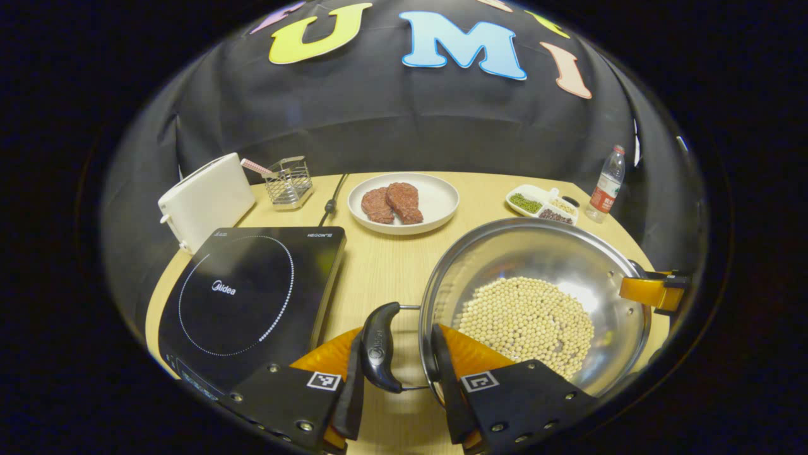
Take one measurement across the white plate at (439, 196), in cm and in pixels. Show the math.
Physical size ≈ 21.3 cm
Edge pixels: (348, 203), (458, 203)
Size in pixels = 458 - 348 = 110 px
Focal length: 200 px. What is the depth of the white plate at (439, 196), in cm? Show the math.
Depth = focal length × physical size / size in pixels = 200 × 21.3 / 110 = 38.7 cm
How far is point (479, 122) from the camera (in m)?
0.455
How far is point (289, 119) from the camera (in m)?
0.429
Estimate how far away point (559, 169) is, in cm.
50.7
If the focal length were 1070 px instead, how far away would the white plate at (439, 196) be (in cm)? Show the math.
Depth = focal length × physical size / size in pixels = 1070 × 21.3 / 110 = 207.2 cm
